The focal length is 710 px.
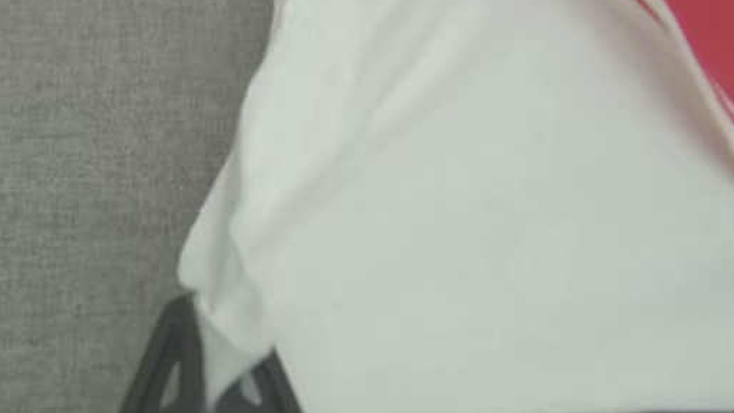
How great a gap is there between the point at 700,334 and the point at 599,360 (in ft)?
0.076

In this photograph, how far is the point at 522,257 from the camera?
15.2cm

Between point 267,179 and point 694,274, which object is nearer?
point 267,179

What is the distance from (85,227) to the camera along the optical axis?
13.2 centimetres

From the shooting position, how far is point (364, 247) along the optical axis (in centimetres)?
14.2

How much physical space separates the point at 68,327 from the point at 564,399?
9.6 cm

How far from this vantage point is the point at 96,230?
132mm

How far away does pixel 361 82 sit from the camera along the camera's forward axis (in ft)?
0.516

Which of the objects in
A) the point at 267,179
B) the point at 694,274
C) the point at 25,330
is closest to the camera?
the point at 25,330

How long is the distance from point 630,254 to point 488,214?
0.030 metres

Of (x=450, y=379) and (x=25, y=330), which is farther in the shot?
(x=450, y=379)

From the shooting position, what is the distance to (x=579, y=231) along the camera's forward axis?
0.516 feet

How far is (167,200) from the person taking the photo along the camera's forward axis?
140mm

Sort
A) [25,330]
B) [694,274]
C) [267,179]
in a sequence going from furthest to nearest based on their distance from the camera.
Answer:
[694,274] → [267,179] → [25,330]

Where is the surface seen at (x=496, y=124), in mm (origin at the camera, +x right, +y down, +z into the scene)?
(26, -17, 161)

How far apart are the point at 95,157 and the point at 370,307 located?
0.211 feet

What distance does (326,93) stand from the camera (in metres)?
0.153

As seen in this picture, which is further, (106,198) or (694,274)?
(694,274)

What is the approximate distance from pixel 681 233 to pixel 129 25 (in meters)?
0.128

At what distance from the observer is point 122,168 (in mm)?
140

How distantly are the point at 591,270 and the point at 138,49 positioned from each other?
0.108 m

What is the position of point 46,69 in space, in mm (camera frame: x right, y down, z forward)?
(-71, -32, 148)

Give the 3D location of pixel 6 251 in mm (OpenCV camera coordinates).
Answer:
(-69, 8, 125)
